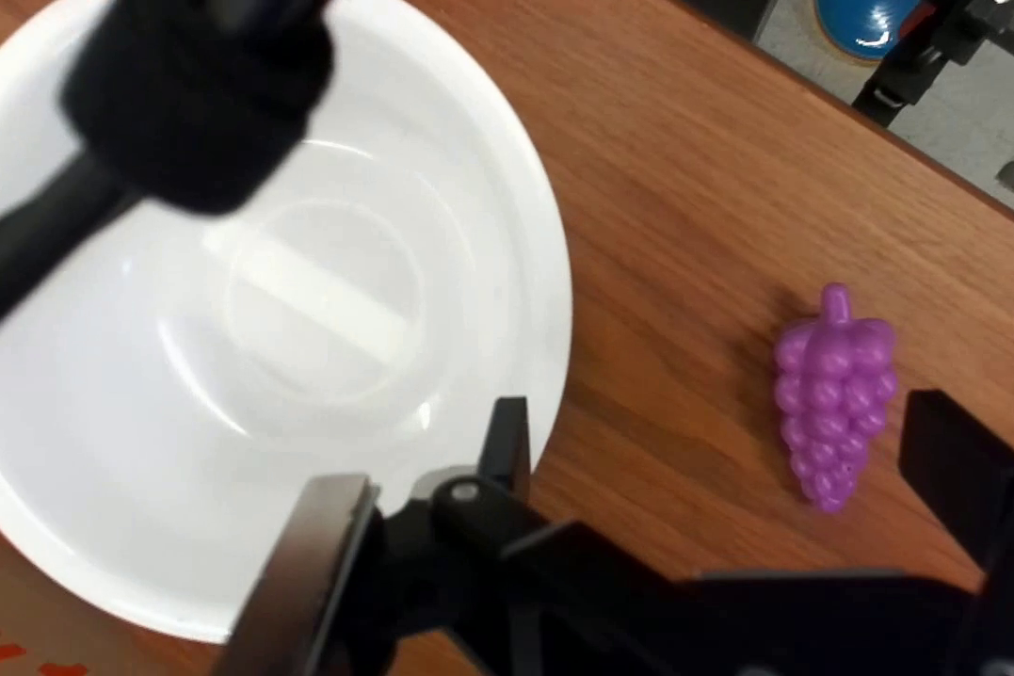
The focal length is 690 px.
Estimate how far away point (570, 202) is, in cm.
27.4
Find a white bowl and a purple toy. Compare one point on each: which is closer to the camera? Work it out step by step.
White bowl: at (286, 342), depth ~ 28.4 cm
Purple toy: at (835, 387), depth ~ 23.9 cm
Compare the depths: 23.9 < 28.4
Answer: purple toy
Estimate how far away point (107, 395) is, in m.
0.262
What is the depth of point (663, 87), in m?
0.266
